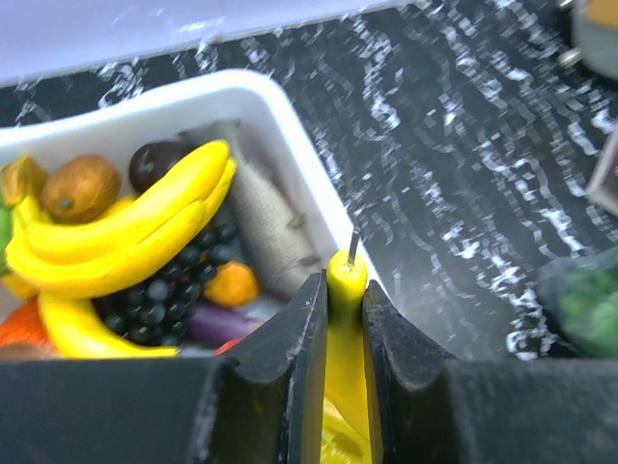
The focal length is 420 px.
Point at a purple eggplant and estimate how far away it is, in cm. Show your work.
Pixel: (217, 324)
Edges: (216, 343), (229, 310)
Apparent span = √((229 - 216)² + (343 - 310)²) = 35 px
True span ≈ 3.0 cm
Depth = focal length × true span / apparent span = 420 × 3.0 / 35 = 36.0 cm
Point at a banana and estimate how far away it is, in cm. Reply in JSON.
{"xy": [80, 335], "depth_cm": 30.5}
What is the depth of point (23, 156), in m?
0.31
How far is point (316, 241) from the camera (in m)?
0.36
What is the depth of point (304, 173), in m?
0.33
